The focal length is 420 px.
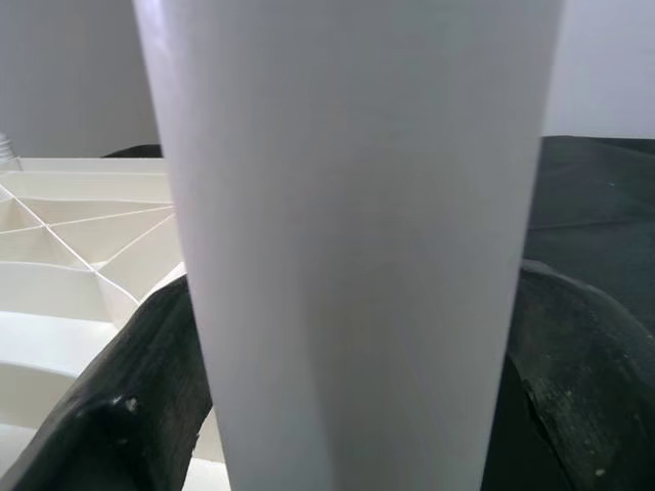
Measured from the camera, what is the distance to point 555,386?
6.7 cm

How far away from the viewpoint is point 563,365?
0.214ft

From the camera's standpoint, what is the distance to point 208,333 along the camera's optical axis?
0.063 m

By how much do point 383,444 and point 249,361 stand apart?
0.079 feet

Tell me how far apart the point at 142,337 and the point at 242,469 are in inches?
1.16

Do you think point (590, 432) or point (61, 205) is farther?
point (61, 205)

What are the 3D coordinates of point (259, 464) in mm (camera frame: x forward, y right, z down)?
(67, -11, 37)

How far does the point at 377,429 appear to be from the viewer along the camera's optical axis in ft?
0.198

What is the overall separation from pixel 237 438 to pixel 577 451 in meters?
0.054

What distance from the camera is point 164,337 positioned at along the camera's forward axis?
0.211 feet

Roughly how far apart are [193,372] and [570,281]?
0.218 ft

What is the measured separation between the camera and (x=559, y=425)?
6.6 centimetres

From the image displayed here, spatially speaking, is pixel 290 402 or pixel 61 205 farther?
pixel 61 205

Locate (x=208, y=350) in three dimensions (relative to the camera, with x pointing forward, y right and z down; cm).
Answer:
(6.5, -1.9, 1.8)

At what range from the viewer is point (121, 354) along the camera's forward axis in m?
0.061

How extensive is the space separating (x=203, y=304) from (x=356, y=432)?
0.098 feet

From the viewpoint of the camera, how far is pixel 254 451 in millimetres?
66

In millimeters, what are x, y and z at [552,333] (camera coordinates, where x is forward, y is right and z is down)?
(68, 38, 16)

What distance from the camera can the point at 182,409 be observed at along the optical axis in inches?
2.59

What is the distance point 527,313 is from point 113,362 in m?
0.069

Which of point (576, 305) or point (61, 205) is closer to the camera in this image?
point (576, 305)
